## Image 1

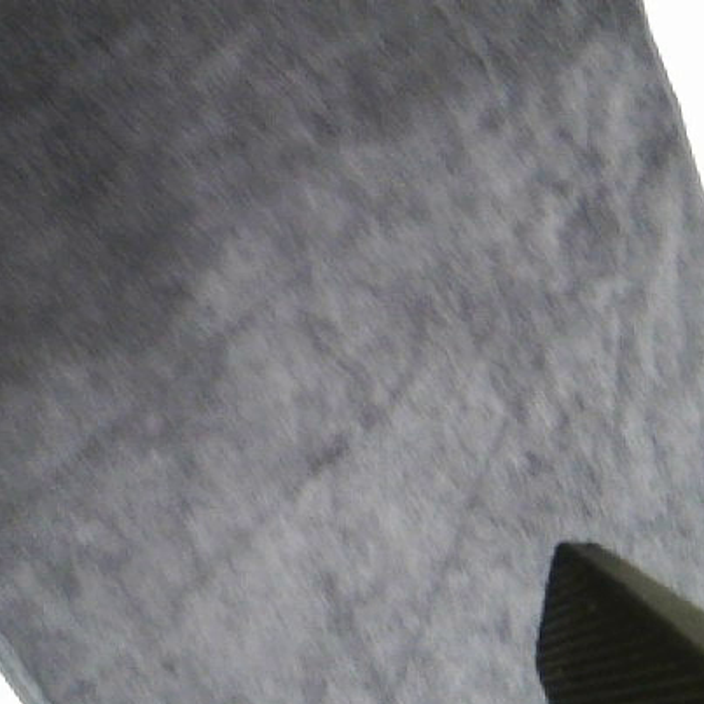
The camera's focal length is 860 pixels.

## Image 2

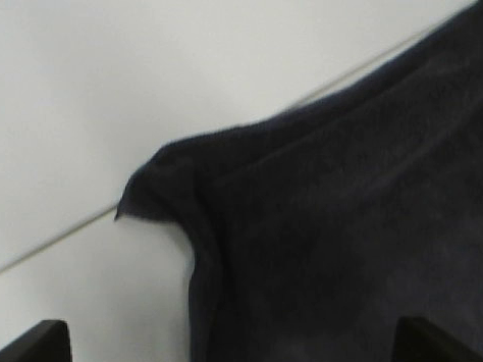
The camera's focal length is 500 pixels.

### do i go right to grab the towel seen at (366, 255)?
yes

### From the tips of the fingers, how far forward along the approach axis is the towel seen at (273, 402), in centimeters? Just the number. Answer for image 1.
15.3

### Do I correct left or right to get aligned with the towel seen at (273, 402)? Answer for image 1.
right

